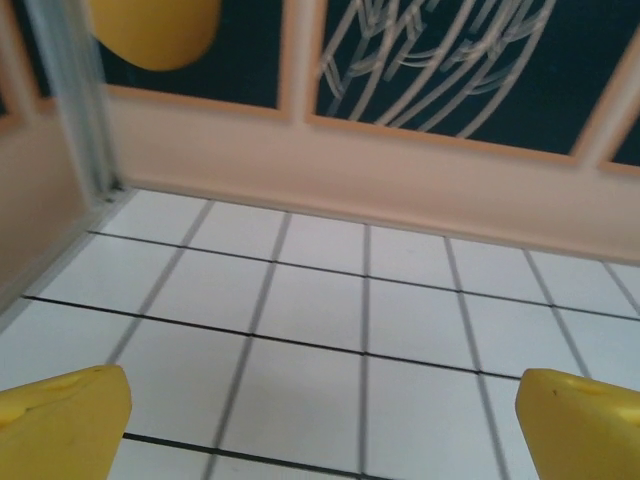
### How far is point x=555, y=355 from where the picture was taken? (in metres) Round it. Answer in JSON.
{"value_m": 0.36}

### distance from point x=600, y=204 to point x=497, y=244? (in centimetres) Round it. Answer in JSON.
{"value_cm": 13}

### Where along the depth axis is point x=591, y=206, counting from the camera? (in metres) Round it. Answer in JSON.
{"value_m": 0.49}

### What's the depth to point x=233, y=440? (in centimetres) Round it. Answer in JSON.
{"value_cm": 27}

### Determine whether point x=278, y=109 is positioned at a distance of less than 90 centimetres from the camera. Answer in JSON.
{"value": true}

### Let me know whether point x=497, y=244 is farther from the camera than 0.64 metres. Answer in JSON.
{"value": false}

